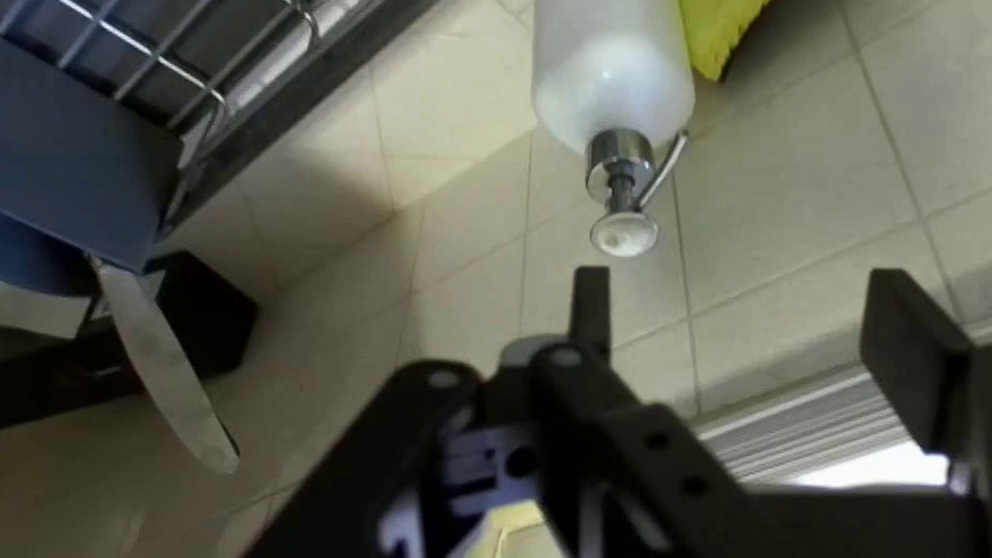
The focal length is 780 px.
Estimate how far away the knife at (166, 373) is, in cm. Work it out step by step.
True span: about 12.3 cm
Edges: (105, 263), (222, 474)
Apparent span = sqrt((222 - 105)^2 + (474 - 263)^2) = 241 px
Distance from the camera = focal length * true span / apparent span = 780 * 12.3 / 241 = 39.8 cm
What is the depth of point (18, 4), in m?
0.398
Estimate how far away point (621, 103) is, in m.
0.337
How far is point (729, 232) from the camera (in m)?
0.370
